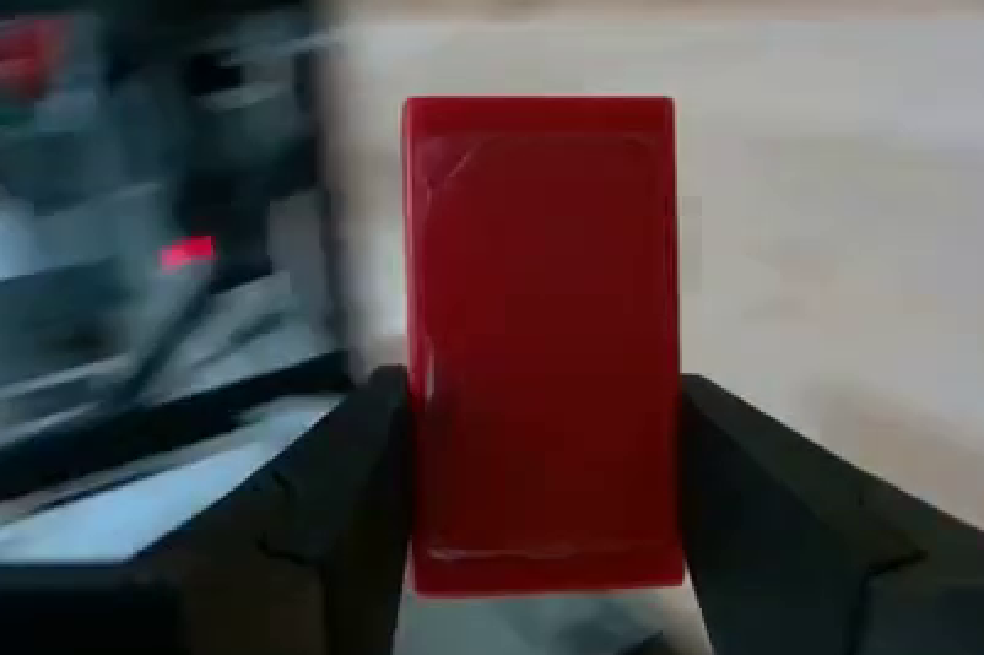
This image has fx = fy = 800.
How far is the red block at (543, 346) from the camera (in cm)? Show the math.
Physical size: about 6.1 cm
Edge pixels: (539, 99), (548, 589)
Size in pixels = sqrt((548 - 539)^2 + (589 - 99)^2) = 490 px
Depth = focal length * physical size / size in pixels = 800 * 6.1 / 490 = 10.0 cm
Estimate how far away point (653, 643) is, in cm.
43.3
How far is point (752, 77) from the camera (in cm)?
31.6
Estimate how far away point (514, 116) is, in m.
0.101
